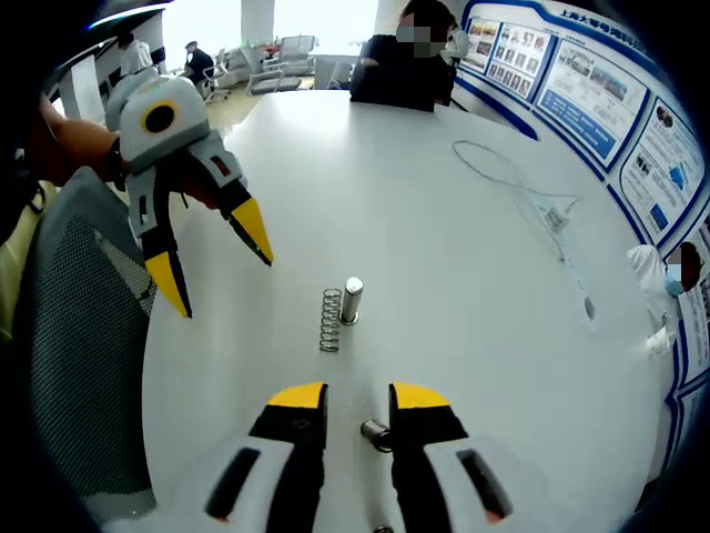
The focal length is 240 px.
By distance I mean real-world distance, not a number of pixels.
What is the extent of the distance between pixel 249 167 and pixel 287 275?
205 mm

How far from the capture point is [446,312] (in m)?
0.210

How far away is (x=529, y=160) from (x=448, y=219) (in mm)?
482

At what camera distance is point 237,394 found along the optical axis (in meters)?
0.151

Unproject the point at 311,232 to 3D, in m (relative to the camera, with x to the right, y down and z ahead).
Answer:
(-0.050, -0.044, 0.240)

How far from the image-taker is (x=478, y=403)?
16.6 cm

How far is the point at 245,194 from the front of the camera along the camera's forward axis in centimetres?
14.6

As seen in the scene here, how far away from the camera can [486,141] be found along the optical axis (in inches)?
18.07

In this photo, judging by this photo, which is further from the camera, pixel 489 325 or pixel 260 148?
pixel 260 148

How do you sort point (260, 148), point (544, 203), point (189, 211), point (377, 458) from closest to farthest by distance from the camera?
point (377, 458) → point (189, 211) → point (260, 148) → point (544, 203)

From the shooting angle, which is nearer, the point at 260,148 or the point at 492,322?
the point at 492,322

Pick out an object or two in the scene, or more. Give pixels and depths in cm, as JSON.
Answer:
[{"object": "bare pin", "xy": [352, 299], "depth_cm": 15.3}]

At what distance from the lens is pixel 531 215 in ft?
1.054

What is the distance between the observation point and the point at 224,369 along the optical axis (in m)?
0.160

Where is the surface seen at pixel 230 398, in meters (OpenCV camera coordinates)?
(-0.104, 0.100, 0.148)

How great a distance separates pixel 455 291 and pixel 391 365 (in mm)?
101

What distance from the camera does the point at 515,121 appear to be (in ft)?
6.003

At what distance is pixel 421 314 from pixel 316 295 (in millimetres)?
96
